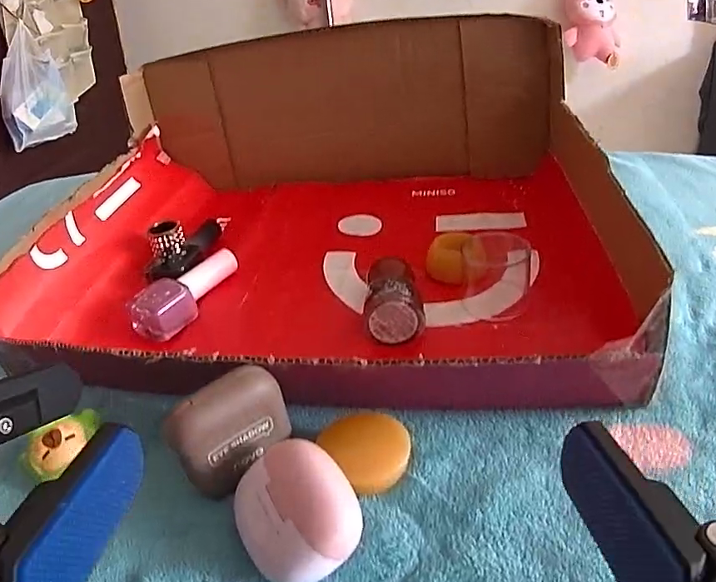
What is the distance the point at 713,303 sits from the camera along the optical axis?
0.254m

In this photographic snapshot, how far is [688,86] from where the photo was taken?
1.229m

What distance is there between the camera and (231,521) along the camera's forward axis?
186 millimetres

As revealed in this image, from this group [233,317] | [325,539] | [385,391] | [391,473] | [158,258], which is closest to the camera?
[325,539]

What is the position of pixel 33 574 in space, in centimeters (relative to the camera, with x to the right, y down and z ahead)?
(-5.1, 4.5, 6.0)

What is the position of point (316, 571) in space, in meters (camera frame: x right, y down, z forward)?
(-0.013, 0.092, 0.150)

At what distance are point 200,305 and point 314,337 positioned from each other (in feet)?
0.274

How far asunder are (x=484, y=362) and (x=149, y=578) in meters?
0.154

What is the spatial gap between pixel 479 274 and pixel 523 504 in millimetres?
151

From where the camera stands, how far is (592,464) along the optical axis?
9.2cm

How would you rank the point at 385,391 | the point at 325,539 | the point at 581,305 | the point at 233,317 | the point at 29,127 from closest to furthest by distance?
the point at 325,539
the point at 385,391
the point at 581,305
the point at 233,317
the point at 29,127

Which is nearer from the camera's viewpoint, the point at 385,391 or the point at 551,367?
the point at 551,367

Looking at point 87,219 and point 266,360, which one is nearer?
point 266,360

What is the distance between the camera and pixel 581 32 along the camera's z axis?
1.149 m

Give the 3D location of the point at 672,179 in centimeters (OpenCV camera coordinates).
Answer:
(29.3, -10.2, 40.2)

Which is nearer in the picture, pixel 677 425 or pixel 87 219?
pixel 677 425

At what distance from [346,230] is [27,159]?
1.083 m

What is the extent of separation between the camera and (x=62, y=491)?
7.7cm

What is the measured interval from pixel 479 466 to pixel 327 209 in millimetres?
256

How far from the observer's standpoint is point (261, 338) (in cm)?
27.4

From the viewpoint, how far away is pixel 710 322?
24.1 cm

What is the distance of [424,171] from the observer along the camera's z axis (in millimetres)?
422

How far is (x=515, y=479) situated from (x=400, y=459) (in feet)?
0.156
